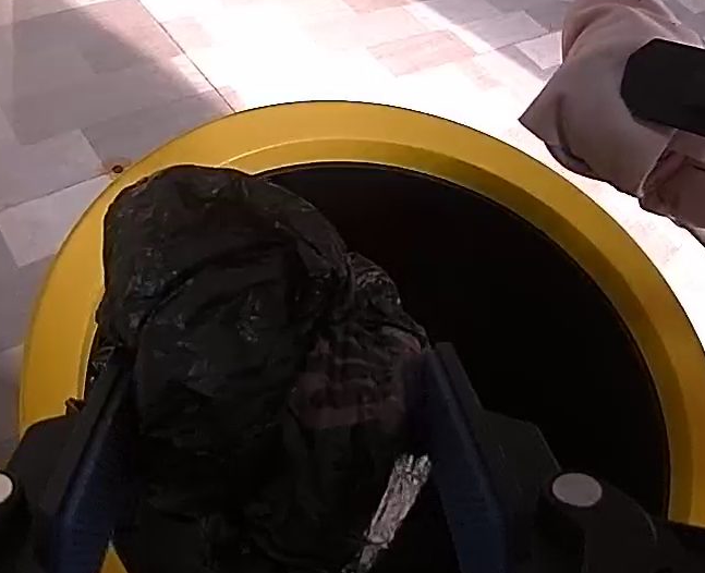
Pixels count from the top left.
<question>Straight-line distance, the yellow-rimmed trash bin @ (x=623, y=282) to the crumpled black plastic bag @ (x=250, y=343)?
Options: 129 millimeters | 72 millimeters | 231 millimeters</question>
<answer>231 millimeters</answer>
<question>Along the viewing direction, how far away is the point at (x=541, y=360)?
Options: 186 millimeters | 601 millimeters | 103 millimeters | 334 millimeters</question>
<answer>334 millimeters</answer>
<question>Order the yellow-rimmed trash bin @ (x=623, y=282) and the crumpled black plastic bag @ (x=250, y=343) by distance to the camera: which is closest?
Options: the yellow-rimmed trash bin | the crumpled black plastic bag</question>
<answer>the crumpled black plastic bag</answer>
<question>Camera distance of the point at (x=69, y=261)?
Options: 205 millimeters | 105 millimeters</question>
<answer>205 millimeters</answer>
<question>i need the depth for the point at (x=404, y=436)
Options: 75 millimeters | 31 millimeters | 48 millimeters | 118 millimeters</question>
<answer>118 millimeters</answer>
